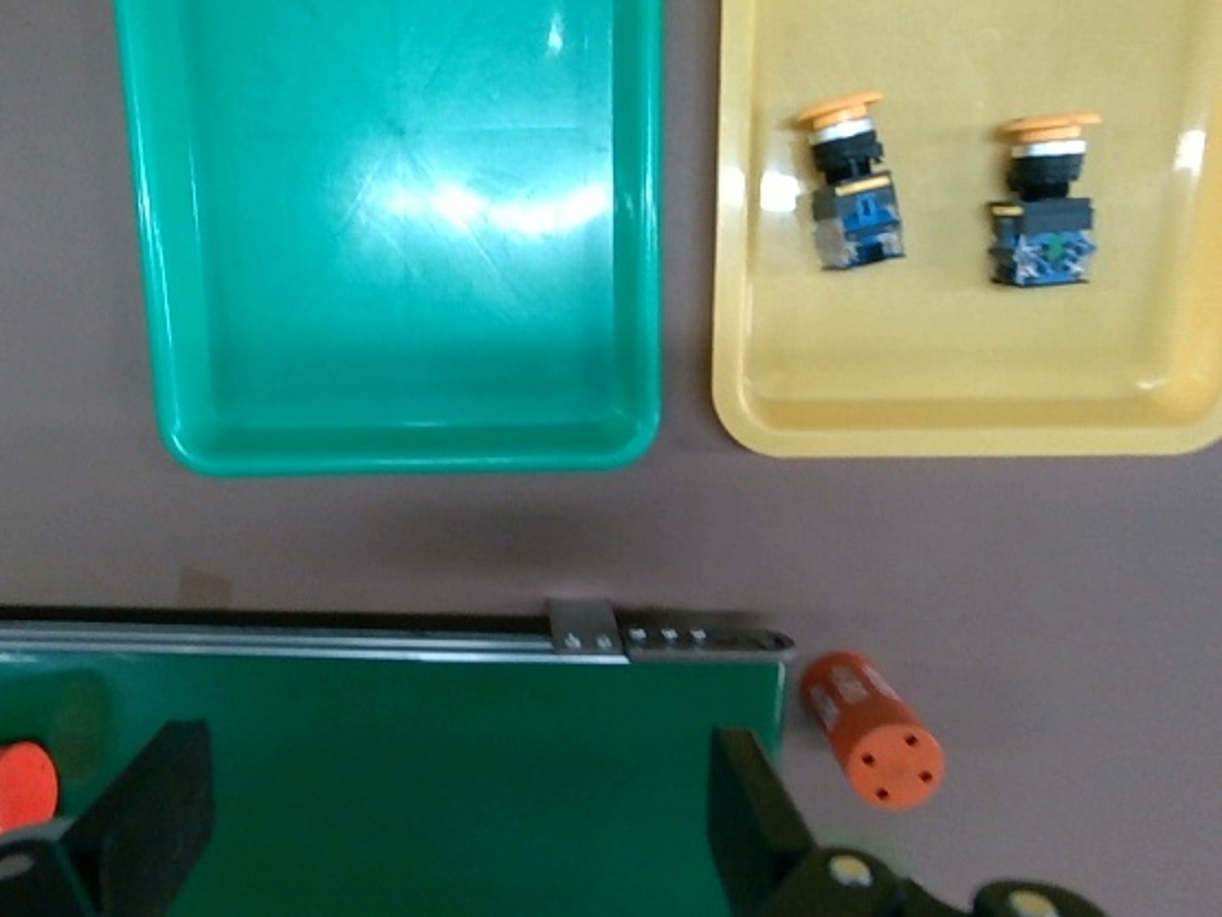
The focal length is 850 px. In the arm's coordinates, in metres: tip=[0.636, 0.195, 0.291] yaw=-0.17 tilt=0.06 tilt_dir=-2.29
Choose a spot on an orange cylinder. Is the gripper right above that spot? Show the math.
Orange cylinder: at (886, 753)
Going straight down, the gripper lands at: (513, 469)
Error right in the image ≈ 0.175 m
Error up in the image ≈ -0.129 m
Image right, in the arm's axes = (cos(yaw), sin(yaw)) = (cos(-0.17), sin(-0.17)) = (0.986, -0.169)
Image up, in the arm's axes = (-sin(yaw), cos(yaw)) = (0.169, 0.986)
Move = error right * image right + error up * image up = 0.175 * (0.986, -0.169) + (-0.129) * (0.169, 0.986) = (0.151, -0.157) m
New position = tip + move = (0.636, 0.195) + (0.151, -0.157) = (0.787, 0.038) m
Length of the move = sqrt(0.151^2 + (-0.157)^2) = 0.218 m
Lined up (within 0.02 m)? 0.218 >= 0.02, so no
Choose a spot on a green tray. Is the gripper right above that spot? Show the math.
Green tray: at (394, 111)
Going straight down, the gripper lands at: (513, 469)
Error right in the image ≈ -0.057 m
Error up in the image ≈ 0.177 m
Image right, in the arm's axes = (cos(yaw), sin(yaw)) = (cos(-0.17), sin(-0.17)) = (0.986, -0.169)
Image up, in the arm's axes = (-sin(yaw), cos(yaw)) = (0.169, 0.986)
Move = error right * image right + error up * image up = -0.057 * (0.986, -0.169) + 0.177 * (0.169, 0.986) = (-0.026, 0.184) m
New position = tip + move = (0.636, 0.195) + (-0.026, 0.184) = (0.610, 0.379) m
Length of the move = sqrt((-0.026)^2 + 0.184^2) = 0.186 m
Lined up (within 0.02 m)? 0.186 >= 0.02, so no
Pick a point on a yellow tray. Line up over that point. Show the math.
Yellow tray: at (981, 16)
Going straight down, the gripper lands at: (513, 469)
Error right in the image ≈ 0.226 m
Error up in the image ≈ 0.214 m
Image right, in the arm's axes = (cos(yaw), sin(yaw)) = (cos(-0.17), sin(-0.17)) = (0.986, -0.169)
Image up, in the arm's axes = (-sin(yaw), cos(yaw)) = (0.169, 0.986)
Move = error right * image right + error up * image up = 0.226 * (0.986, -0.169) + 0.214 * (0.169, 0.986) = (0.259, 0.173) m
New position = tip + move = (0.636, 0.195) + (0.259, 0.173) = (0.895, 0.368) m
Length of the move = sqrt(0.259^2 + 0.173^2) = 0.311 m
Lined up before moving (within 0.02 m)? 0.311 >= 0.02, so no
